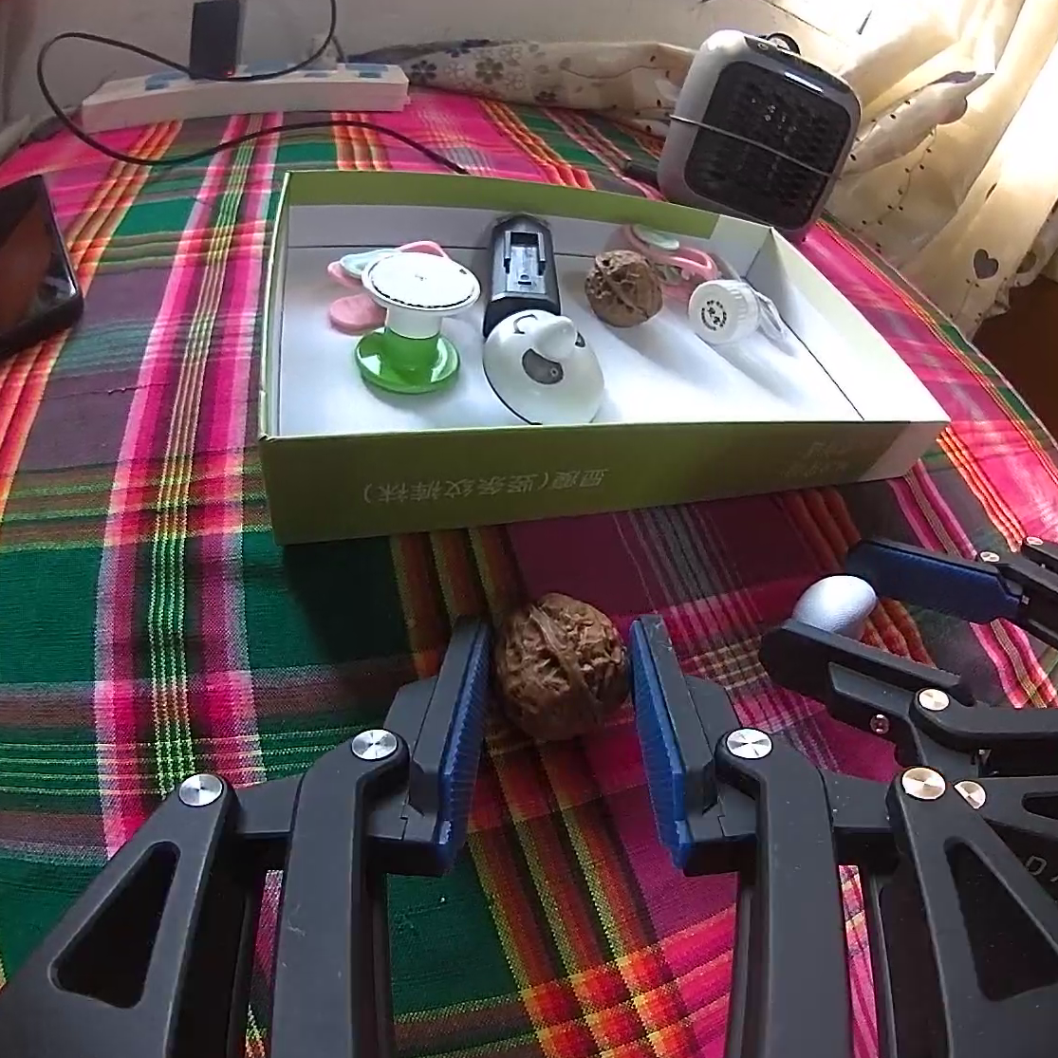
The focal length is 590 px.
If the aim is to nudge the black cylinder seen at <523, 272> so it ends up further from the small grey heater seen at <758, 130>, should the gripper contact the black cylinder seen at <523, 272> on its right or left side from the camera's perspective?
Answer:
right
Sweeping your eyes across the image from right to left, which do you reach first, the white-and-green spool seen at <417, 315> or the small grey heater seen at <758, 130>?
Answer:
the small grey heater
If the arm slides the power strip seen at <246, 94> to the right in the image, does that move it toward or away from the white round cap seen at <715, 307>?
Answer:
toward
Going straight to the white round cap seen at <715, 307> from the black cylinder seen at <523, 272>, does the wrist move toward the image's left or right side?
Answer:
right
If the power strip seen at <246, 94> gets towed away from the middle of the image, which side goes first, right or left?
Answer:
left
Suppose a laser rangefinder on the camera measures both. Which reflection returns later, the black cylinder seen at <523, 272> or the walnut seen at <559, 663>?
Answer:
the black cylinder
